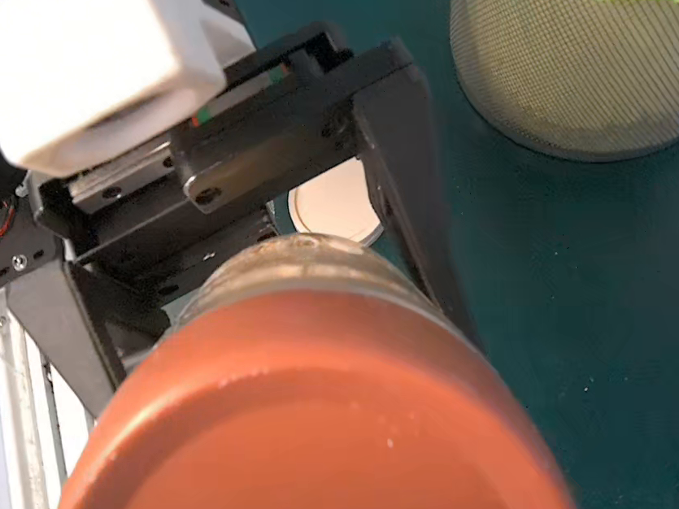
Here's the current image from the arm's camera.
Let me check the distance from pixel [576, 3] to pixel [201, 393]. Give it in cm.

Around 28 cm

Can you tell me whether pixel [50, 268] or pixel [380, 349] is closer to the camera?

Pixel [380, 349]

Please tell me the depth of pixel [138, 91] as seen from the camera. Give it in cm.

Around 7 cm

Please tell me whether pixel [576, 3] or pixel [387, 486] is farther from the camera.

Pixel [576, 3]

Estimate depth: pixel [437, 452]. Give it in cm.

Around 8 cm

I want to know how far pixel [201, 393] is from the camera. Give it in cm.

Around 7 cm

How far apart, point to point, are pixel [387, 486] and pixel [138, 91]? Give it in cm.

Around 6 cm

